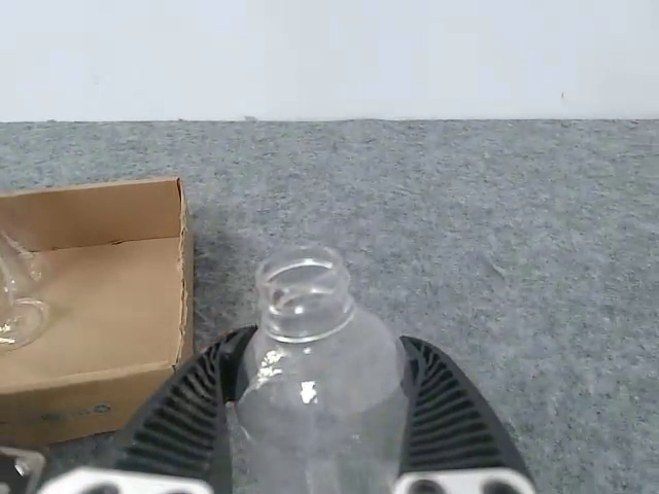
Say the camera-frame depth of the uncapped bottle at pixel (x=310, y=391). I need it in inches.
4.4 in
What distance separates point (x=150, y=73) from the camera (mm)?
455 mm
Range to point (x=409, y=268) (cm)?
35.0 cm
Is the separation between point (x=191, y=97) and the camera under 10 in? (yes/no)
no
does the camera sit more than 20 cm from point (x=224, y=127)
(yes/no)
yes
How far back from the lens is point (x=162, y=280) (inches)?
12.9 in
